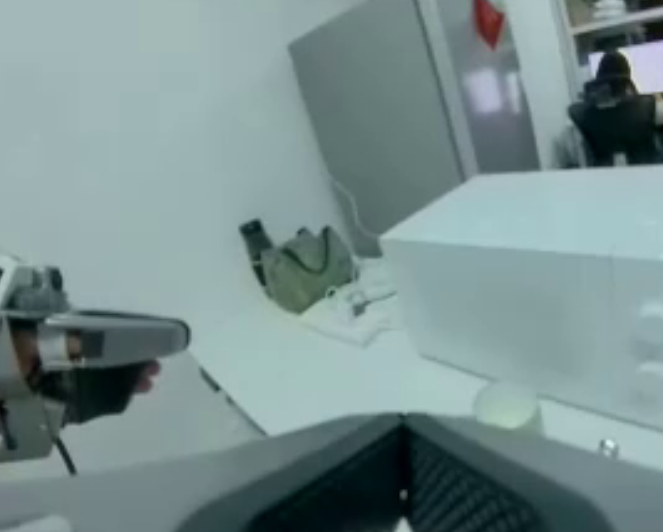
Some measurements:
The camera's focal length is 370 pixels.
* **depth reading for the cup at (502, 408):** 39.4 cm.
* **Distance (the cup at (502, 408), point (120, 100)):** 109.3 cm.
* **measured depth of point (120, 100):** 90.1 cm.
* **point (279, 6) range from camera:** 107.6 cm.
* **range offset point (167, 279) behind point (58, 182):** 18.0 cm.
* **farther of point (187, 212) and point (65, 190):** Point (187, 212).
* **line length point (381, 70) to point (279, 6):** 49.9 cm.
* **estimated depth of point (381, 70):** 88.4 cm.
